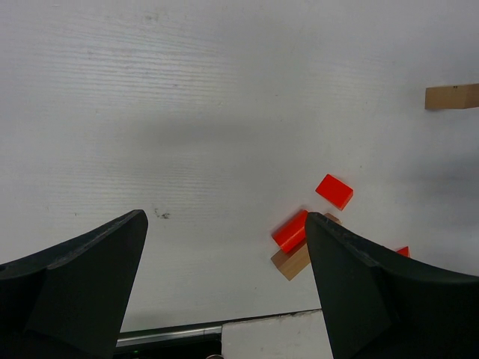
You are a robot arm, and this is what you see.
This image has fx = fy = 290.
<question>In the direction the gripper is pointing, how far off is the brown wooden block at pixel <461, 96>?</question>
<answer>19.0 cm</answer>
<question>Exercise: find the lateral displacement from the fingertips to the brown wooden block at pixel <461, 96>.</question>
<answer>Right: 24.7 cm</answer>
